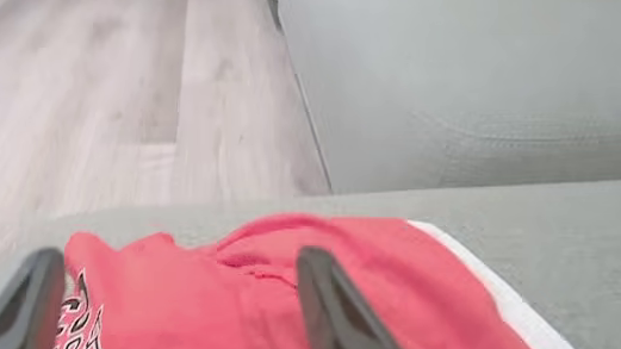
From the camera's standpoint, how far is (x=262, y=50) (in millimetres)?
1656

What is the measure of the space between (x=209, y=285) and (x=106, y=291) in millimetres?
47

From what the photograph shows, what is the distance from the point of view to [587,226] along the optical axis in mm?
402

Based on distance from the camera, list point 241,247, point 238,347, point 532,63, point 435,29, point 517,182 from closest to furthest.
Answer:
point 238,347 < point 241,247 < point 517,182 < point 532,63 < point 435,29

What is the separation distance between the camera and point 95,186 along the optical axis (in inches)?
42.36

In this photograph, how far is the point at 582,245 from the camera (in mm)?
384

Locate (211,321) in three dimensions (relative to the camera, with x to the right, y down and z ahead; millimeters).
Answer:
(-36, 55, 213)

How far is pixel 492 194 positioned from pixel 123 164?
0.870 m

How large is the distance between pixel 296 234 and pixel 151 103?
1201 millimetres

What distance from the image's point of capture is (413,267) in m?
0.266

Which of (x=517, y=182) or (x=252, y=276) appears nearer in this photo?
(x=252, y=276)

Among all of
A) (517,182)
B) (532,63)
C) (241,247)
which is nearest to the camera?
(241,247)

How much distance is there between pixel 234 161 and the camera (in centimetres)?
116.8

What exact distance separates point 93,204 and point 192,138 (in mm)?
291

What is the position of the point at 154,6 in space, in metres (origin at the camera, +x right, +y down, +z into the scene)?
(-0.537, -0.585, 2.002)

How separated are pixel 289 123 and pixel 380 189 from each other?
63.8cm

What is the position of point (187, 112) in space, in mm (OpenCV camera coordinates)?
(-283, -145, 1344)

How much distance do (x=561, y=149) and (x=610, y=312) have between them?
0.945ft

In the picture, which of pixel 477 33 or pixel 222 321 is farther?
pixel 477 33

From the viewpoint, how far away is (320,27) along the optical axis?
3.348ft

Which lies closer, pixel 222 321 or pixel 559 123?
pixel 222 321

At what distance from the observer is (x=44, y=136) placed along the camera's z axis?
123.2 centimetres

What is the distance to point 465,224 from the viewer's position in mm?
400
